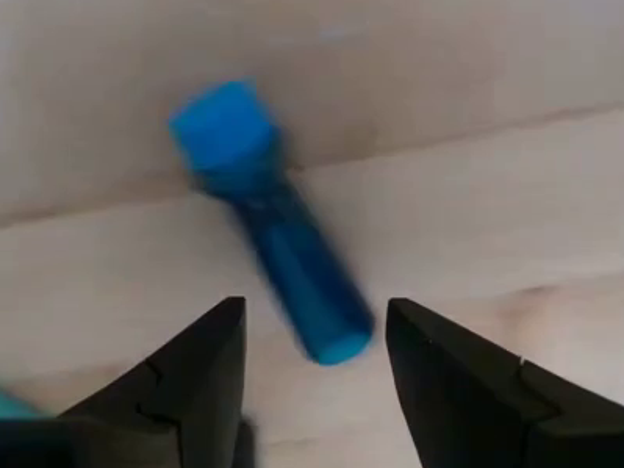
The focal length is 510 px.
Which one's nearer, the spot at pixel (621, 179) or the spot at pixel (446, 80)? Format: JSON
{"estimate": "spot at pixel (446, 80)"}
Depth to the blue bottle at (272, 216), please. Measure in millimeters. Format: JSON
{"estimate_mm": 104}
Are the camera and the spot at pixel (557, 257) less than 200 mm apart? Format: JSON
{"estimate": true}
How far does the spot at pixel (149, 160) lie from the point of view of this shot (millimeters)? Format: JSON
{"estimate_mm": 108}
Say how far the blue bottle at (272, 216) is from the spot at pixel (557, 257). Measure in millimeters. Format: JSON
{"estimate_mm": 82}
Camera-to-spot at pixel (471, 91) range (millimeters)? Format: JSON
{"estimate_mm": 109}
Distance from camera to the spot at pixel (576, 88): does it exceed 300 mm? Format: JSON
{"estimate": false}
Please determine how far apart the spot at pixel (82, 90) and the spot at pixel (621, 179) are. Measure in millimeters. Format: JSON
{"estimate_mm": 125}
